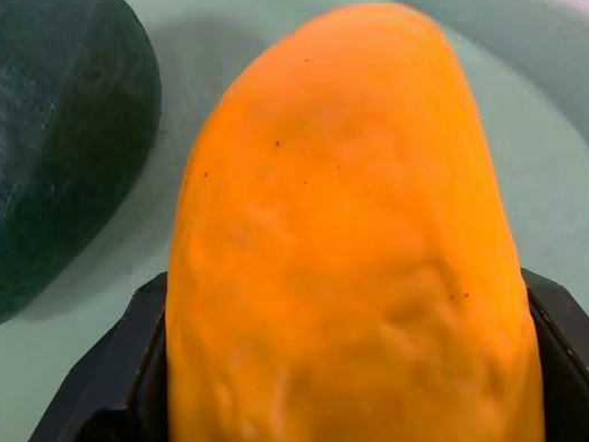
So how far away from us is the mango located at [353, 296] in this picture? (Unit: cm)
5.6 cm.
Let me know the depth of point [561, 185]. (Unit: cm)
11.0 cm.
what's the real distance point [98, 265] to the mango located at [353, 296]
(Unit: cm)
7.2 cm.
What depth does the camera see point [423, 94] at? (Unit: cm)
6.6 cm.
Where along the depth axis is point [485, 344], counting from the camera? (Unit: cm)
5.7 cm.
